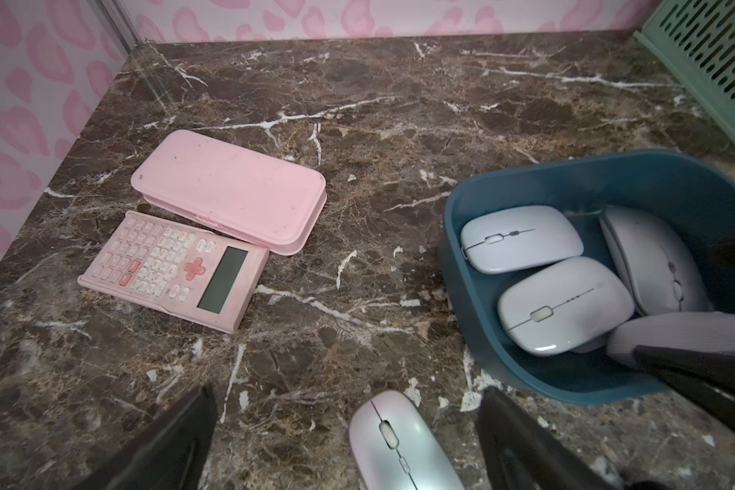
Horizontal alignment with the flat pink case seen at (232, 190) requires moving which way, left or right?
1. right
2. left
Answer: 2
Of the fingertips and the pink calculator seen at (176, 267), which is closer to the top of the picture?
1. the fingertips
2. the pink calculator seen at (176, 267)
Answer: 2
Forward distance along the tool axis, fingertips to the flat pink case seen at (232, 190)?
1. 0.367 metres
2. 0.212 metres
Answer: 2
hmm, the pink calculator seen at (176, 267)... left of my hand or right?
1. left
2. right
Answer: 1
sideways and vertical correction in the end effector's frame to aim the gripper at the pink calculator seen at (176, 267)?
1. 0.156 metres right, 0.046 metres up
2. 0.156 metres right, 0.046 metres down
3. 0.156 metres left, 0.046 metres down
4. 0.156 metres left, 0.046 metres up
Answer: 3
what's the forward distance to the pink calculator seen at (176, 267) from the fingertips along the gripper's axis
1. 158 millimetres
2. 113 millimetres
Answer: 1
